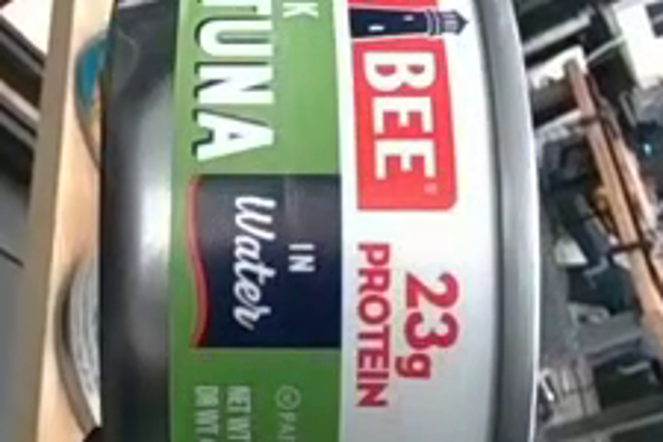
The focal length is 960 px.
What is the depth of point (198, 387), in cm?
7.4
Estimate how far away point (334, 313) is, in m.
0.072
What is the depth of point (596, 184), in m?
3.562
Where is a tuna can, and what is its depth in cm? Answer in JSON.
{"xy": [319, 190], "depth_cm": 7.3}
